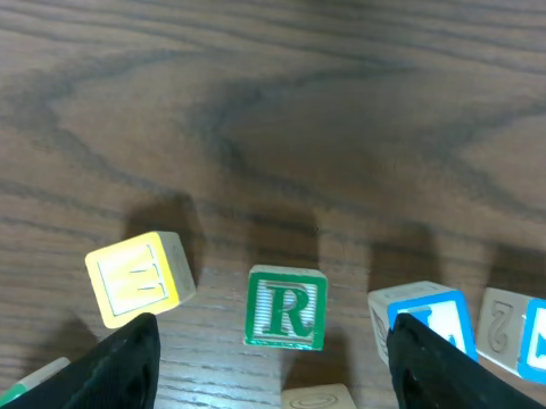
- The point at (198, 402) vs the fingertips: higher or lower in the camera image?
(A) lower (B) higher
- A
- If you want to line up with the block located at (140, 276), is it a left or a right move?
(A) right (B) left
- B
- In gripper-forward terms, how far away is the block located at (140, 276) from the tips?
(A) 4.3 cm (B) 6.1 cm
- A
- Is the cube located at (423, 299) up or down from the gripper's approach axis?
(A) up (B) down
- B
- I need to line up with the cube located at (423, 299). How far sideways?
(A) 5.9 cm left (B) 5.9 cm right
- B
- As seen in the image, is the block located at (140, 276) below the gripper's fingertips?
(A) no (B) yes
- A
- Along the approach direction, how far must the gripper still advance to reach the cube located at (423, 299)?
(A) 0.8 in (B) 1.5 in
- B
